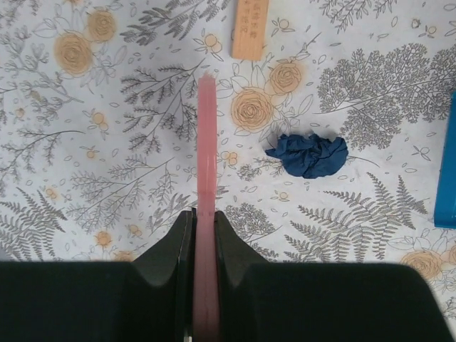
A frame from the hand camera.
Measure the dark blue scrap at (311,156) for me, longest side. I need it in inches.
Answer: 2.7 inches
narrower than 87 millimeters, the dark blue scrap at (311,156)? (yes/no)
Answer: Yes
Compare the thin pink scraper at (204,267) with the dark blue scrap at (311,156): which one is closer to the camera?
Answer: The thin pink scraper
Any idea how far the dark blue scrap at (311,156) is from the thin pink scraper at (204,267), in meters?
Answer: 0.204 meters
